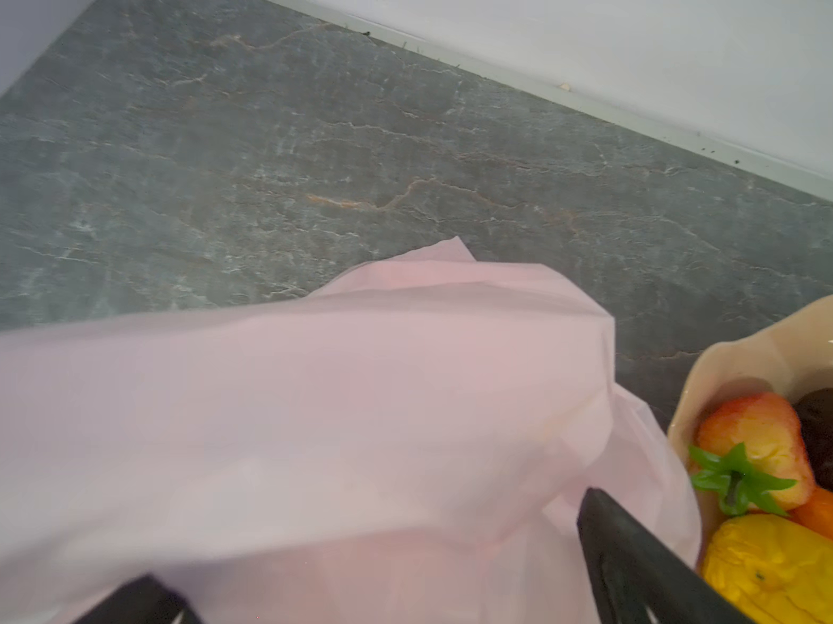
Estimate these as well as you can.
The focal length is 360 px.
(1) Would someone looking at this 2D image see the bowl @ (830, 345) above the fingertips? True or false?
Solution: True.
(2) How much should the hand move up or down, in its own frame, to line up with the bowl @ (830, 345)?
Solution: The gripper should go 1.5 inches down.
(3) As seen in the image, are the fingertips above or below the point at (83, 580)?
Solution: In the image, the fingertips are above the point at (83, 580).
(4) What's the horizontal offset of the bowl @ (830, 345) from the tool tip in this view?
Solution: It's 10.7 inches right.
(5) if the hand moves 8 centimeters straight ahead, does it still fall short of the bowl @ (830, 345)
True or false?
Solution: true
